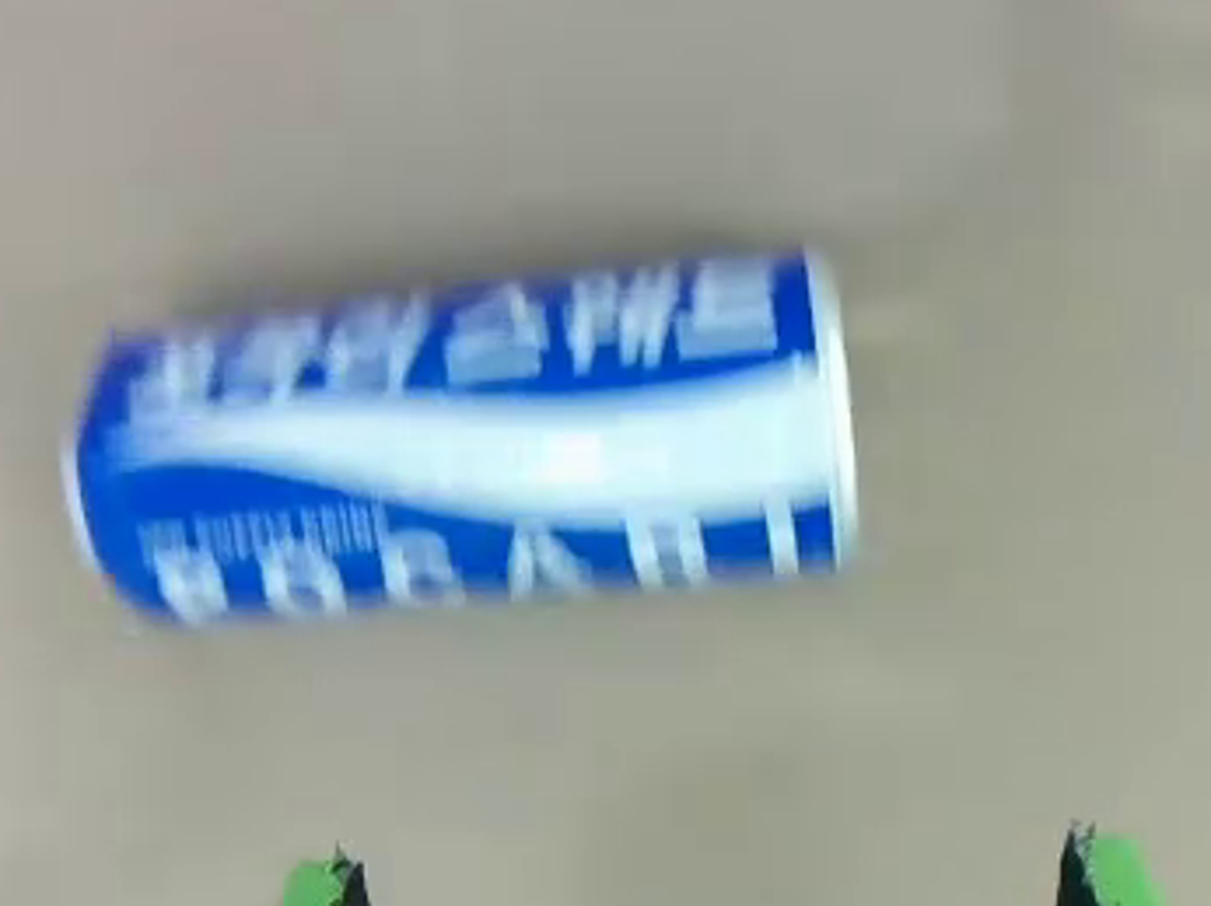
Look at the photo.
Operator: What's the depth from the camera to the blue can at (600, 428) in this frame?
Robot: roughly 7.8 inches
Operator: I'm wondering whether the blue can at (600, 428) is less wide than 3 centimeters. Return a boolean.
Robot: false
